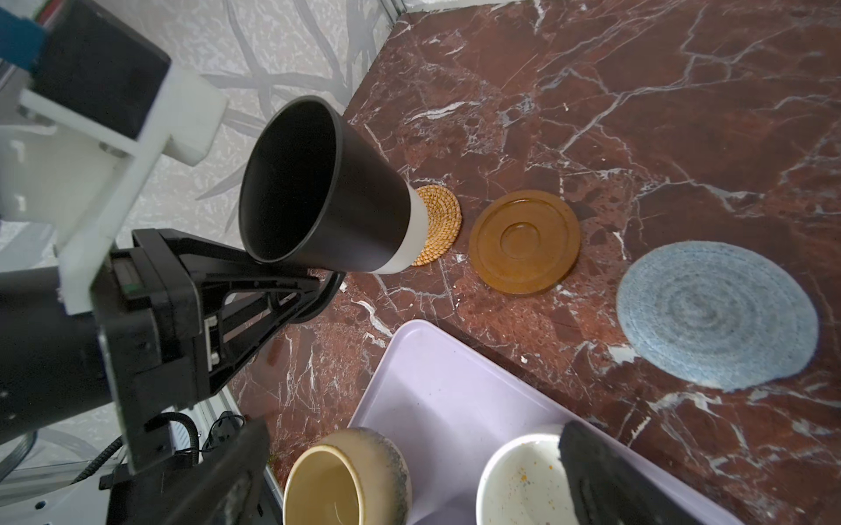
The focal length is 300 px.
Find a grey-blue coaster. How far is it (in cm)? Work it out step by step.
Pixel: (716, 316)
Edge pixels: (695, 382), (740, 247)
Size in pixels = sqrt((740 - 695)^2 + (382 - 247)^2) = 142 px
True size: about 10.3 cm
Distance from the camera = focal length * true size / size in pixels = 300 * 10.3 / 142 = 21.8 cm
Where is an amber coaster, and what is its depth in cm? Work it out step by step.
Pixel: (524, 236)
Edge pixels: (493, 202), (556, 281)
Size in pixels = sqrt((556 - 493)^2 + (281 - 202)^2) = 101 px
True size: about 10.6 cm
Distance from the camera = focal length * true size / size in pixels = 300 * 10.6 / 101 = 31.5 cm
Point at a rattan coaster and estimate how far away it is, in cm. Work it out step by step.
Pixel: (439, 199)
Edge pixels: (435, 259), (440, 186)
Size in pixels = sqrt((440 - 435)^2 + (259 - 186)^2) = 73 px
True size: about 9.4 cm
Distance from the camera = focal length * true size / size in pixels = 300 * 9.4 / 73 = 38.6 cm
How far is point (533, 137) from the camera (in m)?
0.350
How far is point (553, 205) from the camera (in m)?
0.301
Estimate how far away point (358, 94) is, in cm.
57.0
